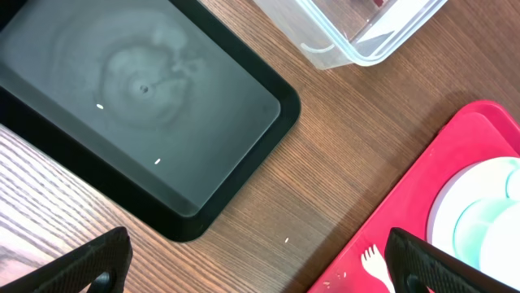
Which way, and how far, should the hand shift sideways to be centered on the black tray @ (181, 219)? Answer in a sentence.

Relative to the jaws, the side-to-side position of the black tray is 8.5 cm left.

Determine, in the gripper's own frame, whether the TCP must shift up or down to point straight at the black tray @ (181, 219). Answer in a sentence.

For pointing at the black tray @ (181, 219), the required vertical shift in the gripper's own frame is down.

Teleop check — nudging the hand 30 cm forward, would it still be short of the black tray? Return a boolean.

false

